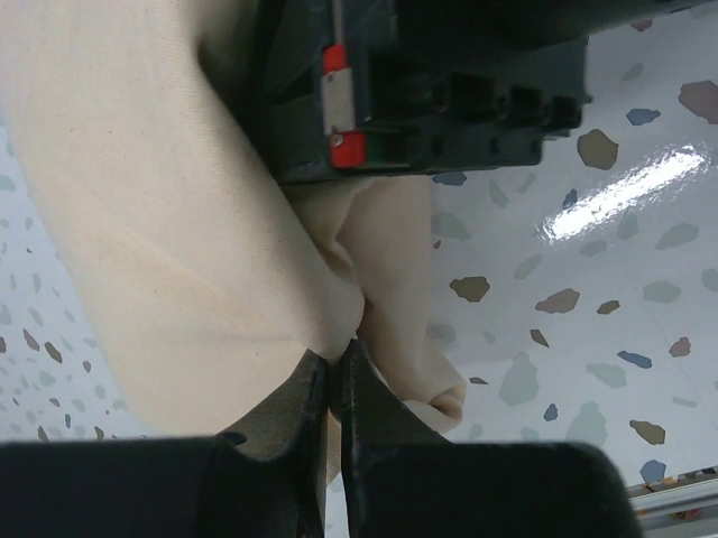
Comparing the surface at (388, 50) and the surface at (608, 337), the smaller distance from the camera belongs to the surface at (388, 50).
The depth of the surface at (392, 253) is 0.163 meters.
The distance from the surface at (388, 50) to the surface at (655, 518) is 0.294 meters.
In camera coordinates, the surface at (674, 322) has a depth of 0.205 meters.
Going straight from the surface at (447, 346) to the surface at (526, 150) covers 0.162 meters.
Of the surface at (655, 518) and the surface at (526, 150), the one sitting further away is the surface at (655, 518).
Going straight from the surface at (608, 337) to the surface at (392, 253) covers 0.129 meters.
